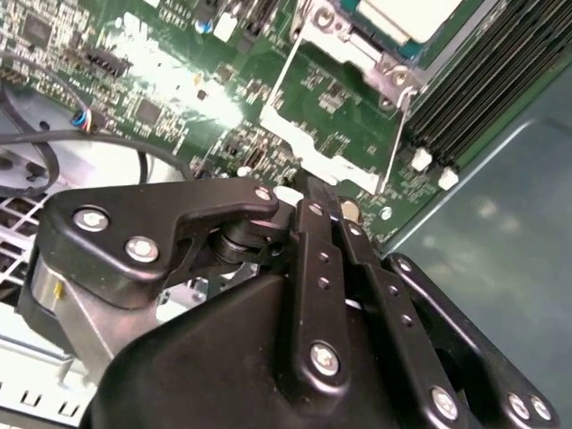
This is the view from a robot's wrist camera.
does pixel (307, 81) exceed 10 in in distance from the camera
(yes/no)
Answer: No.
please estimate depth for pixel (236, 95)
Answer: 7.1 in.
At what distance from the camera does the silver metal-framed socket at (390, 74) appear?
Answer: 6.7 in.
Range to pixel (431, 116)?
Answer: 7.3 in.
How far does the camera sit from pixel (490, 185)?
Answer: 7.3 in.
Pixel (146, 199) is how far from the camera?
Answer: 3.3 in.
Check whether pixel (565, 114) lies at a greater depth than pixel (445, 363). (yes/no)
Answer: Yes.
